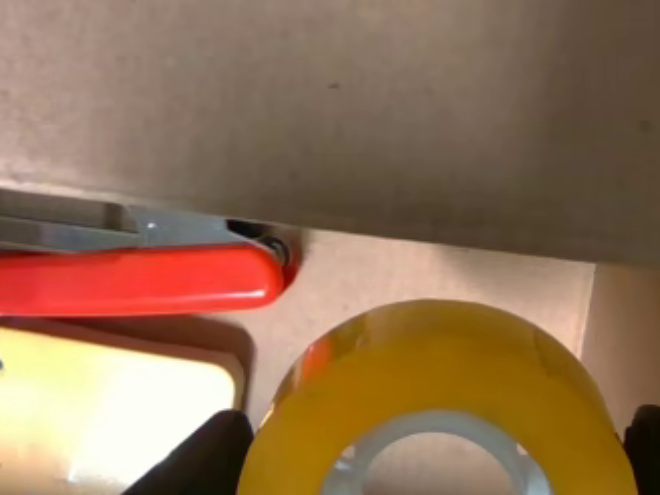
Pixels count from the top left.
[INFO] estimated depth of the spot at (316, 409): 77 mm
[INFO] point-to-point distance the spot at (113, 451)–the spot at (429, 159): 138 mm
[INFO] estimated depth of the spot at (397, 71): 72 mm
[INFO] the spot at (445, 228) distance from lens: 74 mm
